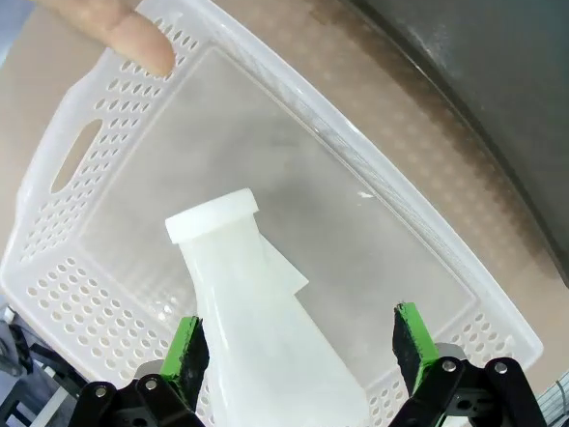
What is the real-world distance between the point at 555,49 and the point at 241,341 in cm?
28.5

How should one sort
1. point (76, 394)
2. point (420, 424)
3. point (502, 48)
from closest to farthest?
point (420, 424) → point (502, 48) → point (76, 394)

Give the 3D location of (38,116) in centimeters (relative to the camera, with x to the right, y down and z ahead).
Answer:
(-18.5, -7.4, 21.0)

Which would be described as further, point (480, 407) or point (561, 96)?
point (561, 96)

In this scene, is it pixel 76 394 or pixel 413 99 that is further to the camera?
pixel 76 394

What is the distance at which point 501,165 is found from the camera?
191 millimetres

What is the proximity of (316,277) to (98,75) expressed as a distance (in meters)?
0.179

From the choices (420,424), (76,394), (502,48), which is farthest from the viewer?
(76,394)

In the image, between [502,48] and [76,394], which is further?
[76,394]

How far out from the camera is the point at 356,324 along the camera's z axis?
0.244 metres

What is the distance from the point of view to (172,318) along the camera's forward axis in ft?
0.822

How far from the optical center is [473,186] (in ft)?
0.688

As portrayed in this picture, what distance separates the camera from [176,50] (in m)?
0.167

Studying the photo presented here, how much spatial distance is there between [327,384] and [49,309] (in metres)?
0.182

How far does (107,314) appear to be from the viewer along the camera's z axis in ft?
0.723

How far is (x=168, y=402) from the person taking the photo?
0.085 m

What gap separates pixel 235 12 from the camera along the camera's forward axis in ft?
0.615

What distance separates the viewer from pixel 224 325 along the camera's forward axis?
0.571 feet

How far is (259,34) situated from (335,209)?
0.119 metres

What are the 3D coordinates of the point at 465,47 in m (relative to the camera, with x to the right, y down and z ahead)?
(0.114, -0.105, 0.184)

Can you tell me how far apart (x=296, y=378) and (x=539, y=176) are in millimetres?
214

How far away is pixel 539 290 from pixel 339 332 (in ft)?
0.568

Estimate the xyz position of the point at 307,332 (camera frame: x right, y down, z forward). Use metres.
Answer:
(0.013, 0.068, 0.191)
